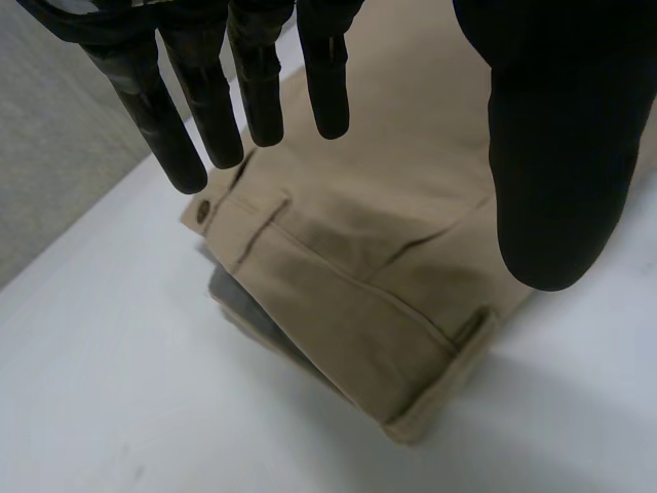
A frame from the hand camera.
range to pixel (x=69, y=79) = 64.9 centimeters
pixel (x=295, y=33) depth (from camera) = 84.9 centimeters
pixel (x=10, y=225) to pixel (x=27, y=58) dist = 26.0 centimeters
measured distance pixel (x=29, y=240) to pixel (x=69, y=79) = 27.1 centimeters
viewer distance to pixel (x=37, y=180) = 64.7 centimeters
